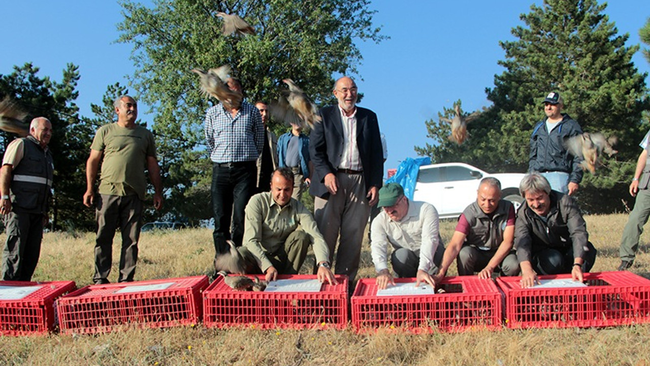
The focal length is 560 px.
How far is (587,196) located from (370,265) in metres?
21.1

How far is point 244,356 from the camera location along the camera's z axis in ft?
10.5

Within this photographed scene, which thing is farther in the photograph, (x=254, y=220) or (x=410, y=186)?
(x=410, y=186)

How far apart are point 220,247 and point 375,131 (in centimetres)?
188

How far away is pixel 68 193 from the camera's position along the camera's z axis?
26.1 m

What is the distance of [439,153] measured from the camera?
2572cm

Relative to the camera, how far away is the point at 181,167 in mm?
29188

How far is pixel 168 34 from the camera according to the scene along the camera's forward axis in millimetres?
23828

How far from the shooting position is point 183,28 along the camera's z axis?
22.4 metres

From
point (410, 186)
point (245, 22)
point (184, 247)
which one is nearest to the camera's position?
point (245, 22)

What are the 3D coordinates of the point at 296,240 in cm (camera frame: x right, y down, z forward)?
(-24, 48, 461)

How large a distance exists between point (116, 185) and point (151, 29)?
2041cm

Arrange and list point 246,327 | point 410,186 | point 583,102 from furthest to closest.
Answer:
point 583,102 → point 410,186 → point 246,327

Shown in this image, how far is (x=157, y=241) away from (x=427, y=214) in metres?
5.96

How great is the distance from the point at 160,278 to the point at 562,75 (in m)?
20.3

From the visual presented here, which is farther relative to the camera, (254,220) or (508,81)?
(508,81)

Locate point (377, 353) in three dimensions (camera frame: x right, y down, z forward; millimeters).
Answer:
(305, 990, 3236)

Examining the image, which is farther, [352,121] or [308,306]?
[352,121]

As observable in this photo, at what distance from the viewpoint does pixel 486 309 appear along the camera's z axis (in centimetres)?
354

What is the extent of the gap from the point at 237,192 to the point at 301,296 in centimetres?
198

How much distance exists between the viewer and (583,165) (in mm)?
5289

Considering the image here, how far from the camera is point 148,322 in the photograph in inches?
146

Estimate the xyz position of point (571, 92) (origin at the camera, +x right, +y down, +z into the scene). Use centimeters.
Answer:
(902, -332, 2042)
